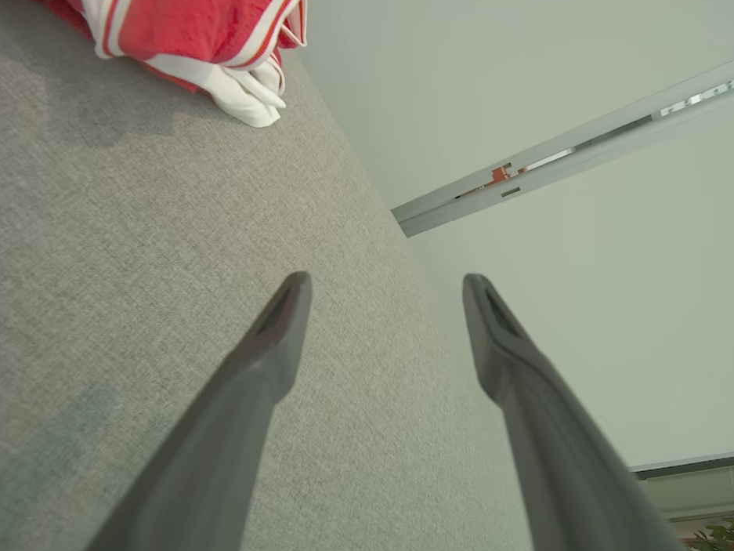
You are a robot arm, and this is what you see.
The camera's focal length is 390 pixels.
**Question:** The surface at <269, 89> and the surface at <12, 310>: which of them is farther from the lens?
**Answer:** The surface at <269, 89>.

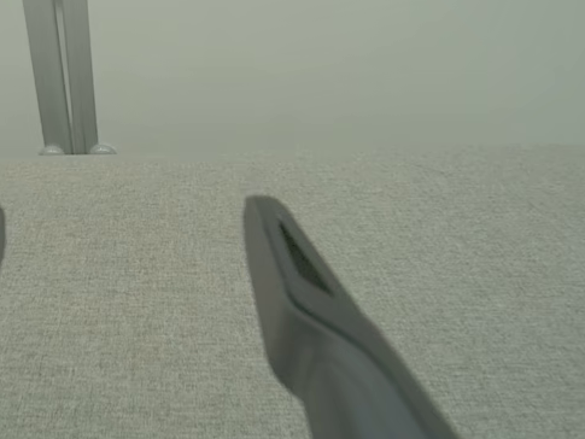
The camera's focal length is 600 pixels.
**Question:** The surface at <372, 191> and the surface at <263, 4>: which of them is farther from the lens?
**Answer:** The surface at <263, 4>.

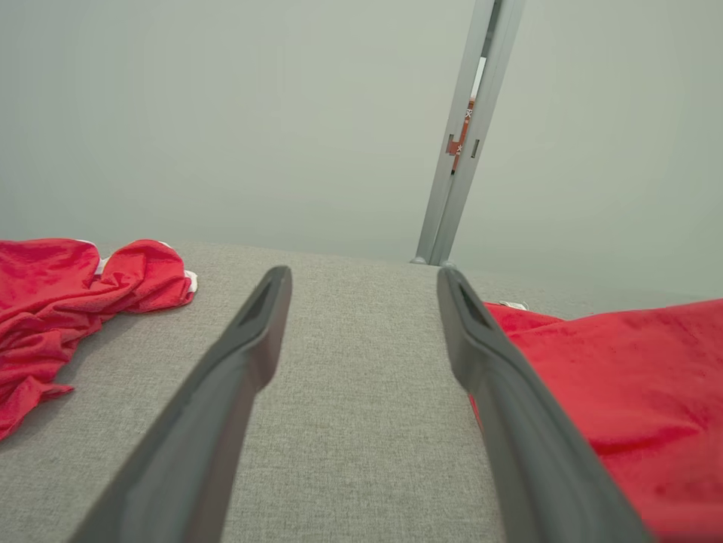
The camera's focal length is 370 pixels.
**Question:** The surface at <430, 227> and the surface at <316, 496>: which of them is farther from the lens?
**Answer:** The surface at <430, 227>.

